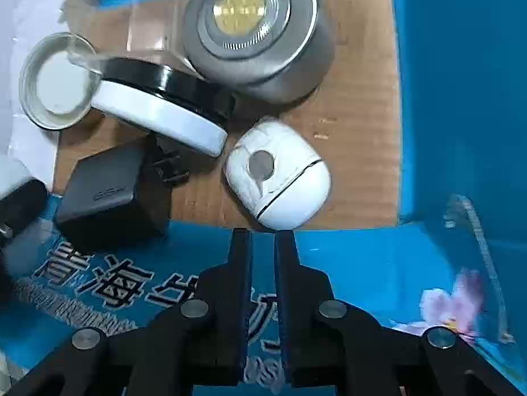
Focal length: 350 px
For the black charger to get to the silver tin at [253, 19], it must be dragged across the image to the right.
The black-and-white round case at [166, 104], compared to the silver tin at [253, 19], appears on the left side in the image.
The side of the image the open tin at [58, 87] must move toward to reach the white earbud-style case at [278, 178] is the right.
Vertical direction in the photo, the white earbud-style case at [278, 178] to the black-and-white round case at [166, 104]: up.
